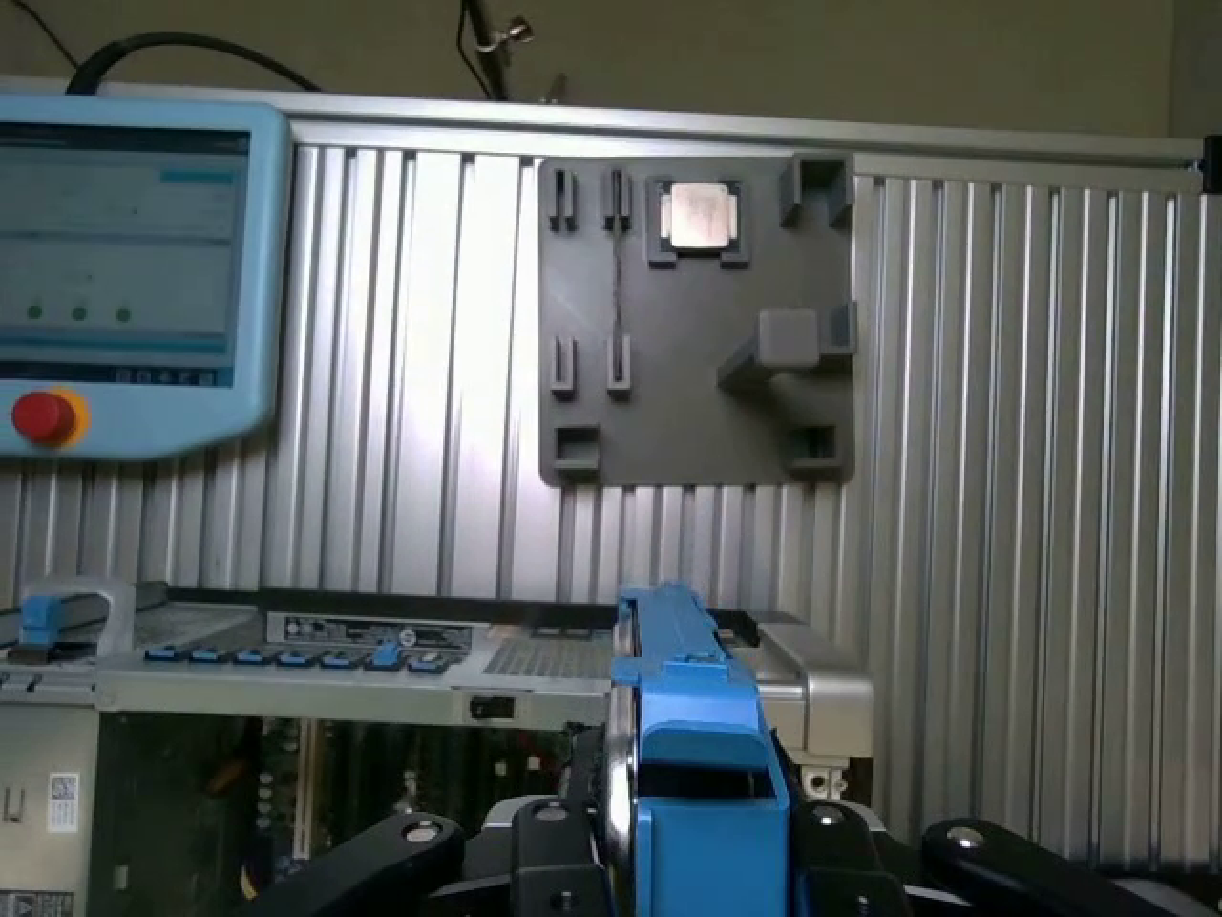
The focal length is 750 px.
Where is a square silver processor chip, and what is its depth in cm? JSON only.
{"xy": [697, 209], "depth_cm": 48.1}
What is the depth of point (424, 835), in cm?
9.4
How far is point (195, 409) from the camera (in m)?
0.456
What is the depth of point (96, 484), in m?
0.493
